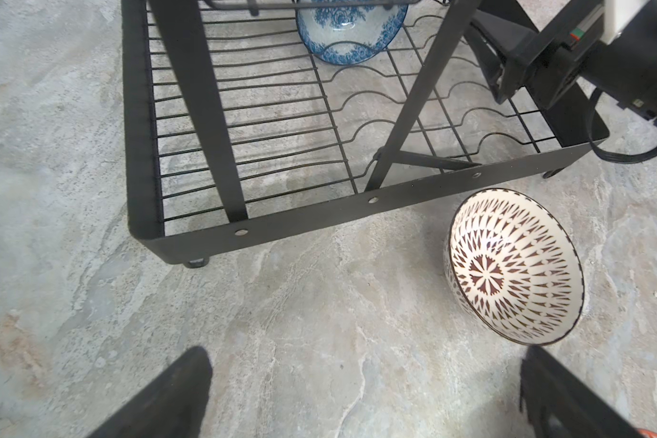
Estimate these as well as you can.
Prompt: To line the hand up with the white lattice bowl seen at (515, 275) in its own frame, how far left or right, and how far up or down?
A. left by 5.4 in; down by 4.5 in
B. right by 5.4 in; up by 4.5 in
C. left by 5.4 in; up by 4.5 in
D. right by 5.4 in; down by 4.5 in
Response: D

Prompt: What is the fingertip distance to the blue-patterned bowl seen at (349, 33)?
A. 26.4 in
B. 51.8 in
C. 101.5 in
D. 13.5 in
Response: D

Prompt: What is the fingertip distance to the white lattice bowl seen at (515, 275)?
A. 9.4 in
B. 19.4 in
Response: A

